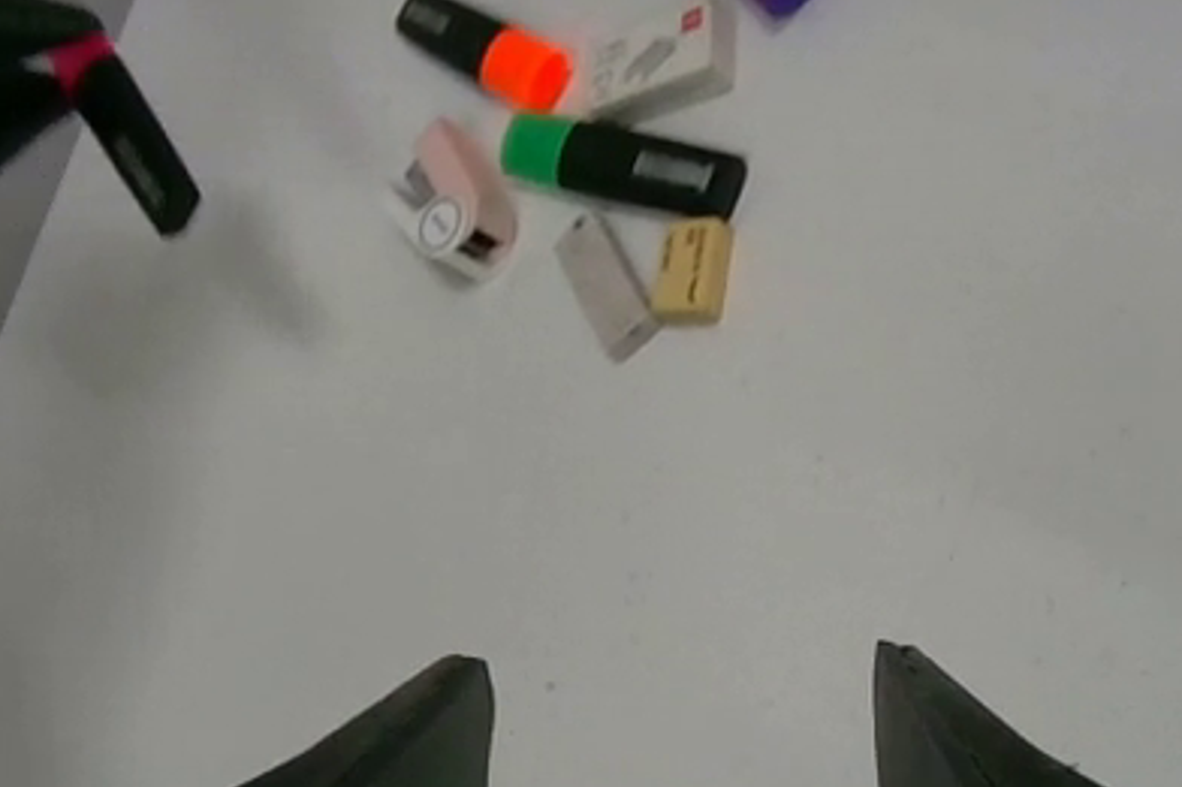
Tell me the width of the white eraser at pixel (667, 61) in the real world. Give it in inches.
1.3 in
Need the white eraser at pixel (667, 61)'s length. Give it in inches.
2.3 in
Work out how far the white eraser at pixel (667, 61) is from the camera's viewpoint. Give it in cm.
41.5 cm
